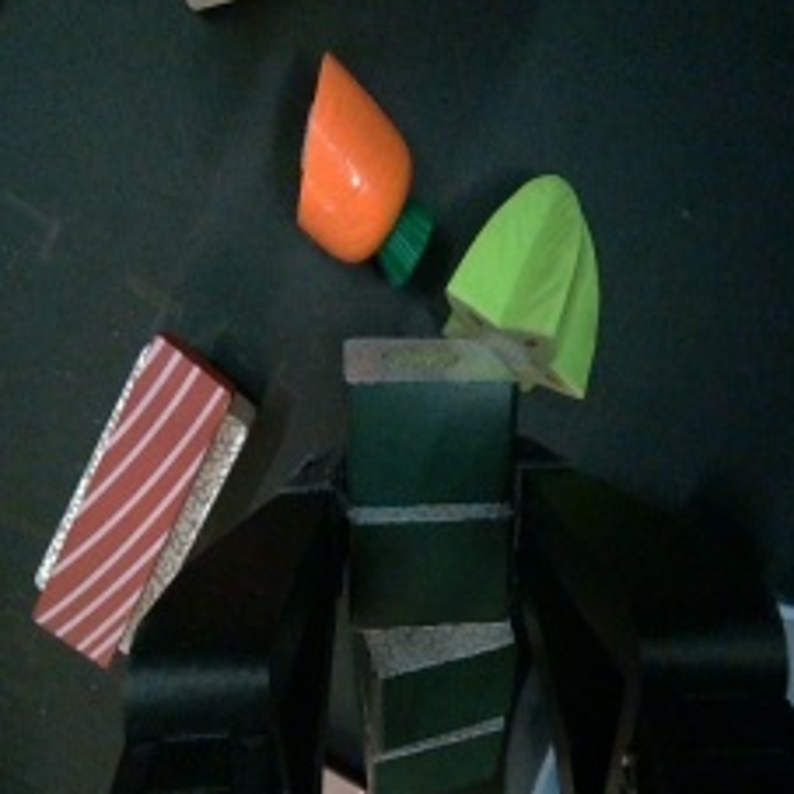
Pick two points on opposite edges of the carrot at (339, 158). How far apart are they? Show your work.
Real size ≈ 3.4 cm
Opposite edges: (301, 155), (410, 164)
Size in pixels = √((410 - 301)² + (164 - 155)²) = 109 px
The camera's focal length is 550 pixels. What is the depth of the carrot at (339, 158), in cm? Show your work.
Distance = focal length · real size / size in pixels = 550 · 3.4 / 109 = 17.2 cm
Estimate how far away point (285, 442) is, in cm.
19.7
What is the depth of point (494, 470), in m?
0.118
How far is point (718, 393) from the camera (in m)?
0.209
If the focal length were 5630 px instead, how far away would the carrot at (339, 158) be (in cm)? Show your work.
Distance = focal length · real size / size in pixels = 5630 · 3.4 / 109 = 175.6 cm
